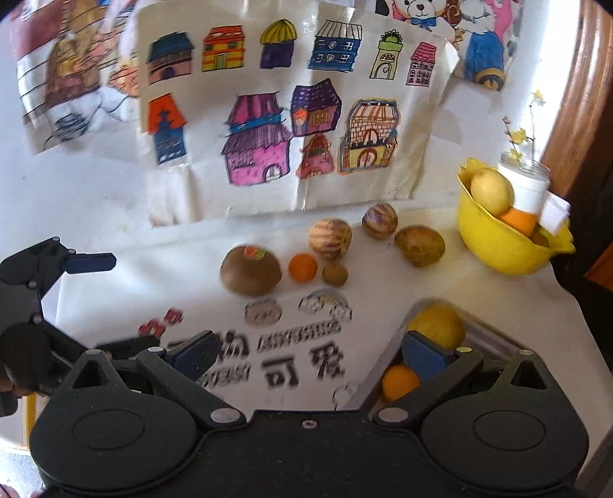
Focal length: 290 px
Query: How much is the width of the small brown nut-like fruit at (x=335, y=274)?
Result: ~0.029 m
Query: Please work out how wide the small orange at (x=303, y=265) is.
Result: ~0.033 m
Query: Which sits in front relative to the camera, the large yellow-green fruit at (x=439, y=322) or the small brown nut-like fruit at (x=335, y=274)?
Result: The large yellow-green fruit
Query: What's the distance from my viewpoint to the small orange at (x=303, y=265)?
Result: ~0.323 m
